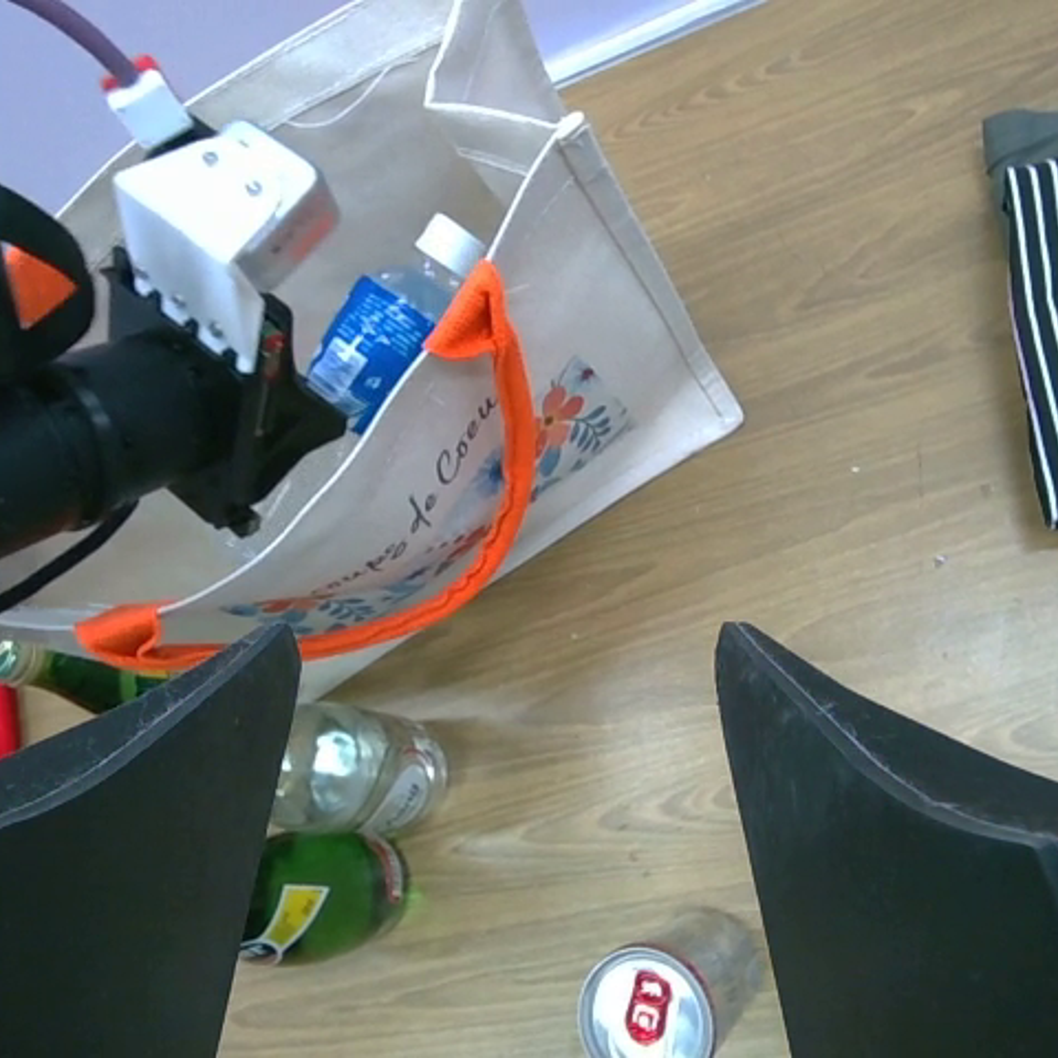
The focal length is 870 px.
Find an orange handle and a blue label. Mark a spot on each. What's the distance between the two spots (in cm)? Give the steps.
Orange handle: at (122, 638), depth ≈ 32.2 cm
Blue label: at (371, 342), depth ≈ 41.9 cm
Offset in the image plane ≈ 15.1 cm
Depth offset = 41.9 - 32.2 = 9.7 cm
Total distance = sqrt(offset in the image plane^2 + depth offset^2) = sqrt(15.1^2 + 9.7^2) = 17.9 cm
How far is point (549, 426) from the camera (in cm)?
41.2
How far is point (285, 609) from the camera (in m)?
0.362
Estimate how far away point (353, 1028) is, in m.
0.494
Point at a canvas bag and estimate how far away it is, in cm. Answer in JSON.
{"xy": [382, 567], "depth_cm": 38.2}
